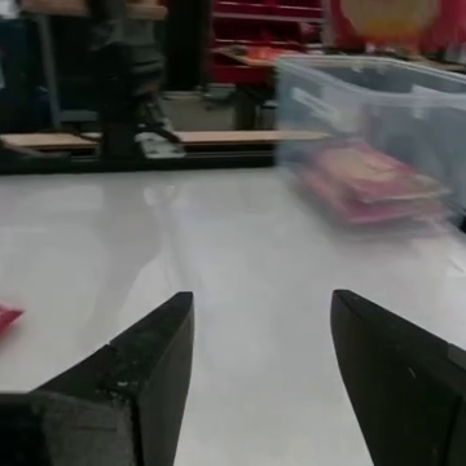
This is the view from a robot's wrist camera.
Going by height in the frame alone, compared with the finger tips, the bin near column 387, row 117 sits higher.
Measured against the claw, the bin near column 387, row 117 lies right.
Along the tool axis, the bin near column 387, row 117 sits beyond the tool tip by 26.5 cm.
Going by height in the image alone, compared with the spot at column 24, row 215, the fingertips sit lower.
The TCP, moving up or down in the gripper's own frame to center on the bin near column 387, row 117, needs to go 2.5 cm up.
